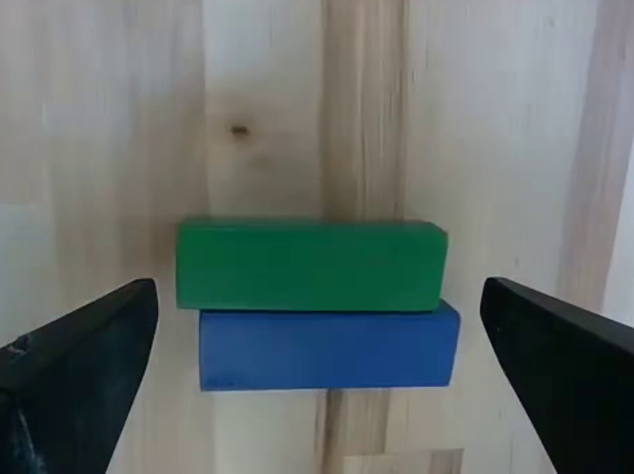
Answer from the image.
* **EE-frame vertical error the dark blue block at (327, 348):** 2.1 centimetres down
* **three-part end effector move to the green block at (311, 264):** 0.4 centimetres left, 0.3 centimetres up, 1.3 centimetres forward
